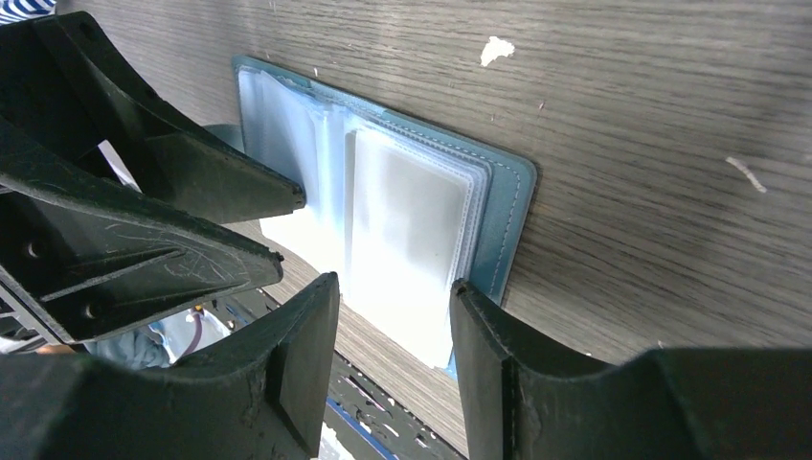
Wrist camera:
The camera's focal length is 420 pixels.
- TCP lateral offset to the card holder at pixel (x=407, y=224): Right by 0.5 centimeters
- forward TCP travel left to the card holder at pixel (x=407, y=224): 2.1 centimeters
